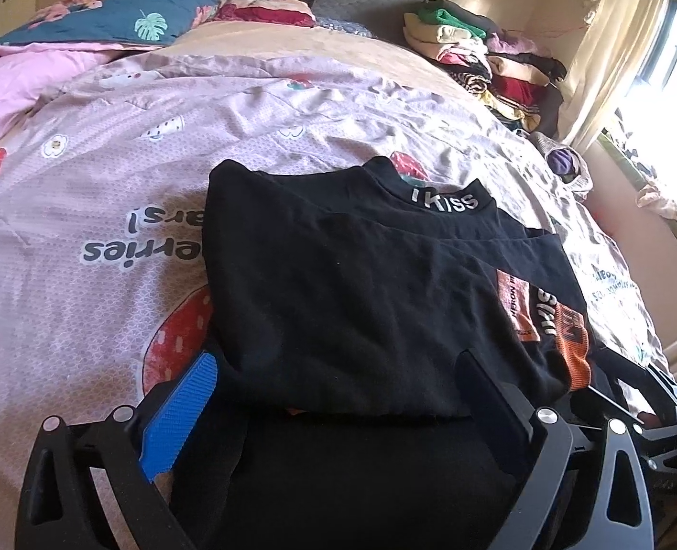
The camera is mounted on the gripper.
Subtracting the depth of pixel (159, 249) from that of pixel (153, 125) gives 7.5 cm.
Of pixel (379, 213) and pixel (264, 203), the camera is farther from pixel (379, 213).
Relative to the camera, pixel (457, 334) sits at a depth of 17.5 cm.
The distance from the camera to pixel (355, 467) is 12.3 cm.
